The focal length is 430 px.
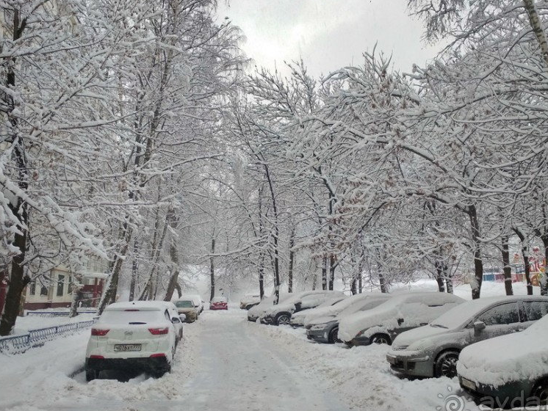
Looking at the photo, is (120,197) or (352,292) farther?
(352,292)

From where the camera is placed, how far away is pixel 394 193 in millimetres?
9537

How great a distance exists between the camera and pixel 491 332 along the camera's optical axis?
28.1 feet

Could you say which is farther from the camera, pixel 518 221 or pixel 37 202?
pixel 518 221

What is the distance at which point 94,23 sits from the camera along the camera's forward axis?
395 inches

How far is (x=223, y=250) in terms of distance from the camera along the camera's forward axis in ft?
156

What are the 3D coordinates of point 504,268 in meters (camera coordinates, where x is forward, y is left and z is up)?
(14.70, -7.97, -2.17)

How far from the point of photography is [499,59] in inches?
273

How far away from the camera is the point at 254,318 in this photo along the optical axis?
2611 centimetres

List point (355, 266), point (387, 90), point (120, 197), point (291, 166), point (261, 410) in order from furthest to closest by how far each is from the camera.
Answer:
1. point (355, 266)
2. point (291, 166)
3. point (120, 197)
4. point (387, 90)
5. point (261, 410)

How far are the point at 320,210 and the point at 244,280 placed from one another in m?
43.3

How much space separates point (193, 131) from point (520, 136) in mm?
12472

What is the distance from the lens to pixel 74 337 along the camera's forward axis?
13955mm

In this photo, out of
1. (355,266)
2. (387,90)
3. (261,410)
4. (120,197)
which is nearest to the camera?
(261,410)

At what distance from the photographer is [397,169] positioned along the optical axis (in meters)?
10.1

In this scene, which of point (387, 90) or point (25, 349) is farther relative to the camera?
point (25, 349)

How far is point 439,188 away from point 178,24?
1169cm

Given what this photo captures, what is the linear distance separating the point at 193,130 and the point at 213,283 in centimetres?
3210

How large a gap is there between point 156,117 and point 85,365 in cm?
952

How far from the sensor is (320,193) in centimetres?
2553

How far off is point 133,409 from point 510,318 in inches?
293

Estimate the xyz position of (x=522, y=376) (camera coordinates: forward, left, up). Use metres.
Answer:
(5.64, -3.30, -2.28)

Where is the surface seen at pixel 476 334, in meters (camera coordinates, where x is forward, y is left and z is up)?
(8.43, -4.01, -2.55)
